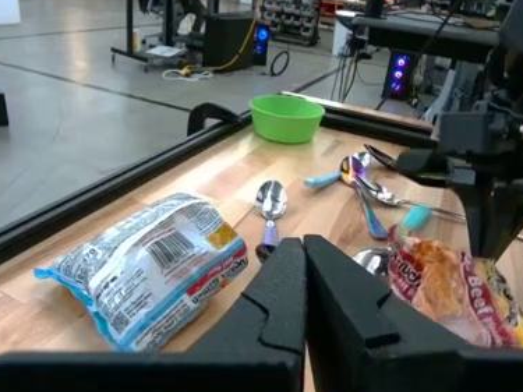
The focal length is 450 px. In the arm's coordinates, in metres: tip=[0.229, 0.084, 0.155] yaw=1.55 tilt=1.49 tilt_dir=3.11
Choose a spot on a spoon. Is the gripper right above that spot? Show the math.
Spoon: pixel (271, 193)
Where the gripper would land: below the picture
Offset right in the picture ≈ 0.019 m
Offset up in the picture ≈ 0.359 m
Picture right, in the arm's axes = (cos(yaw), sin(yaw)) = (cos(1.55), sin(1.55)) = (0.021, 1.000)
Picture up, in the arm's axes = (-sin(yaw), cos(yaw)) = (-1.000, 0.021)
Move = offset right · picture right + offset up · picture up = 0.019 · (0.021, 1.000) + 0.359 · (-1.000, 0.021) = (-0.359, 0.027) m
New position = tip + move = (0.229, 0.084) + (-0.359, 0.027) = (-0.130, 0.111) m
Length of the move = √((-0.359)² + 0.027²) = 0.360 m
Lined up (within 0.02 m)? 0.360 ≥ 0.02, so no
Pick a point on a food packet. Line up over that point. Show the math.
Food packet: pixel (147, 271)
Where the gripper would land: below the picture
Offset right in the picture ≈ -0.073 m
Offset up in the picture ≈ 0.155 m
Picture right, in the arm's axes = (cos(yaw), sin(yaw)) = (cos(1.55), sin(1.55)) = (0.021, 1.000)
Picture up, in the arm's axes = (-sin(yaw), cos(yaw)) = (-1.000, 0.021)
Move = offset right · picture right + offset up · picture up = -0.073 · (0.021, 1.000) + 0.155 · (-1.000, 0.021) = (-0.157, -0.070) m
New position = tip + move = (0.229, 0.084) + (-0.157, -0.070) = (0.072, 0.014) m
Length of the move = √((-0.157)² + (-0.070)²) = 0.172 m
Lined up before moving (within 0.02 m)? 0.172 ≥ 0.02, so no
